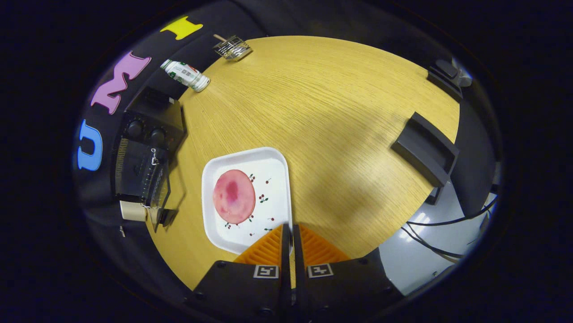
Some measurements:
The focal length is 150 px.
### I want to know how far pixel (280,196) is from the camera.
About 16.8 cm from the camera.

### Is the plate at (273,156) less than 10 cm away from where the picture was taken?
No.

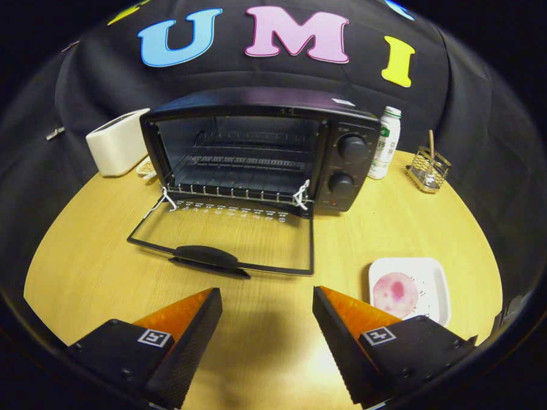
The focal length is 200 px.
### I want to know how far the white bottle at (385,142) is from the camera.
About 36.7 cm from the camera.

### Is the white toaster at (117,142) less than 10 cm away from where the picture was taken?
No.

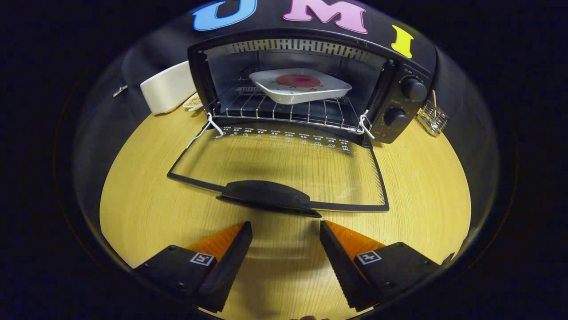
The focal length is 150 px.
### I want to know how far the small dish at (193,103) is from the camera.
About 29.1 cm from the camera.

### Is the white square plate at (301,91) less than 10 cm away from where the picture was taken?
No.

